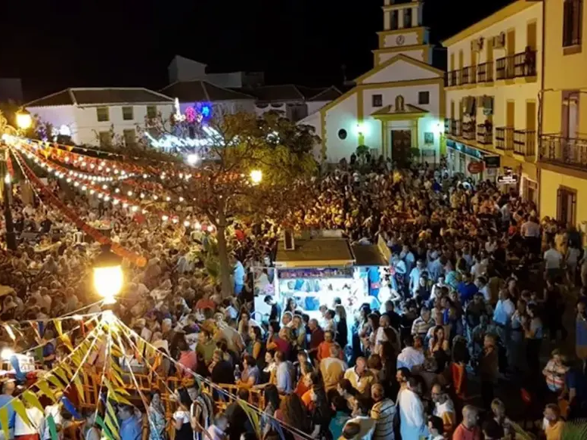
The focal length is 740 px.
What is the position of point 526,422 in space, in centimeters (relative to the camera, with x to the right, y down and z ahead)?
(272, 237, 882)

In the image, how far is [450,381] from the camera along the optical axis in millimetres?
8735

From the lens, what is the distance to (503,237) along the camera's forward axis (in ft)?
56.0

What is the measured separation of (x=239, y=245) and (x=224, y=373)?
8697mm

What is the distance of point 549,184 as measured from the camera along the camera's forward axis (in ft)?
65.3

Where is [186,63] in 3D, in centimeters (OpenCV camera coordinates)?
(-891, -1300, 6158)

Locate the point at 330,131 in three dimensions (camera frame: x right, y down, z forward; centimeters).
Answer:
(224, -541, 4579)

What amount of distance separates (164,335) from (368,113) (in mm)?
35064

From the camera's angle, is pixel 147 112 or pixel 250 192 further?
pixel 147 112

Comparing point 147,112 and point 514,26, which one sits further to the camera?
point 147,112

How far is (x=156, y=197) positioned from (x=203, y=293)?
15.9 feet

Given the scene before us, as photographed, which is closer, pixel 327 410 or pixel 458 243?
pixel 327 410

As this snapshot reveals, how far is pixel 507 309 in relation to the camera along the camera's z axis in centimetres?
1068

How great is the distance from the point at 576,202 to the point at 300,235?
24.6ft

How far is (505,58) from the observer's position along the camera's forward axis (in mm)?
23223

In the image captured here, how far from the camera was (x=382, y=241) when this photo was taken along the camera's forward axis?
14132mm

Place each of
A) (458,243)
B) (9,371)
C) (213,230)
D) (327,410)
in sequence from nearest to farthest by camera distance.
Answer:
(327,410)
(9,371)
(458,243)
(213,230)

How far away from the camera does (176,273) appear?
15.9 meters

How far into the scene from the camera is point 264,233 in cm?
1878

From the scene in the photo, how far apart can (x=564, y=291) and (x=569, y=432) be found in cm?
716

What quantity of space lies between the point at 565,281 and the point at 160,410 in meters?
9.29

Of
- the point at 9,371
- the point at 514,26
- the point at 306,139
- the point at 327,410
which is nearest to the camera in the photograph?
the point at 327,410

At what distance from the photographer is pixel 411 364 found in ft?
29.5
